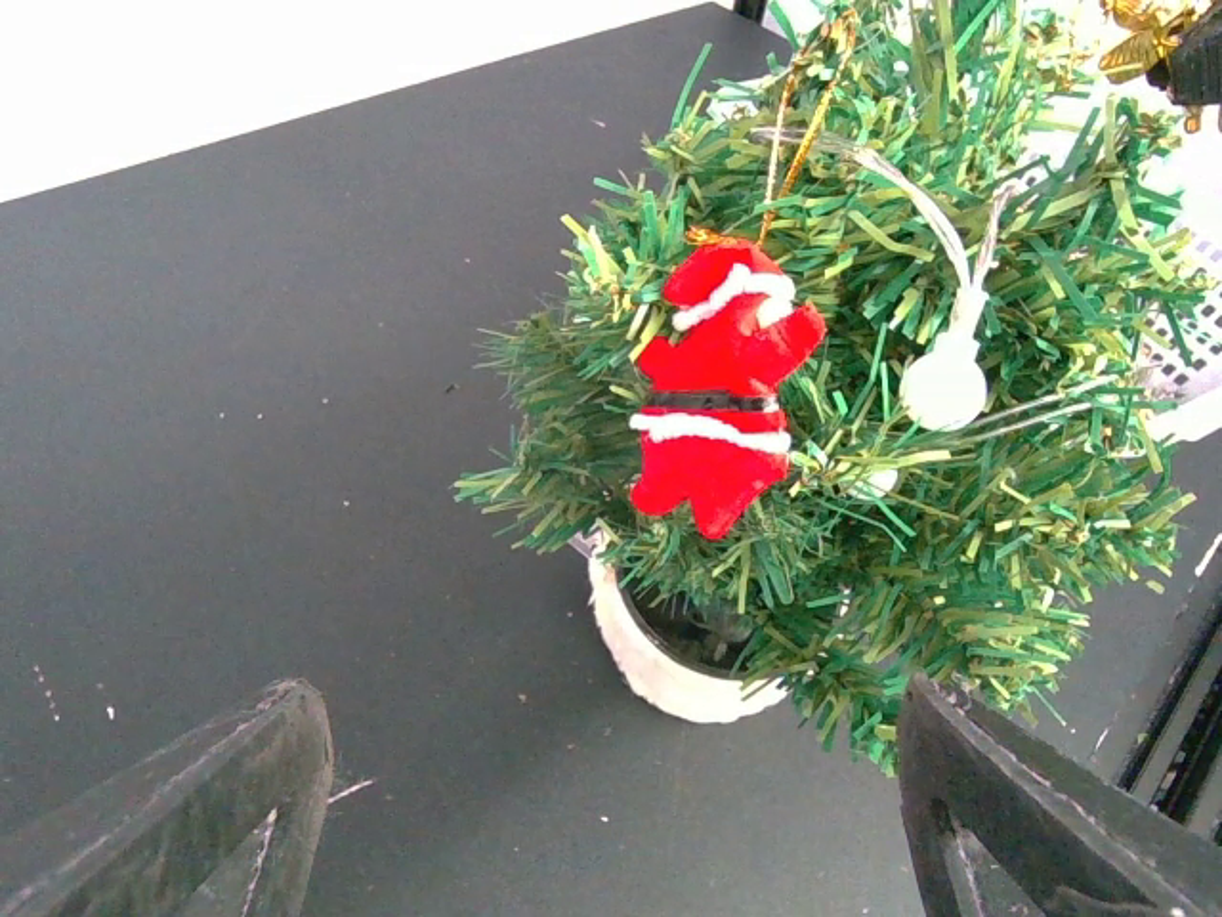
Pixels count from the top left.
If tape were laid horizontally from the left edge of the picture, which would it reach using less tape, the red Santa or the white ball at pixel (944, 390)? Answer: the red Santa
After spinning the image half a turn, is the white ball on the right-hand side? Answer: no
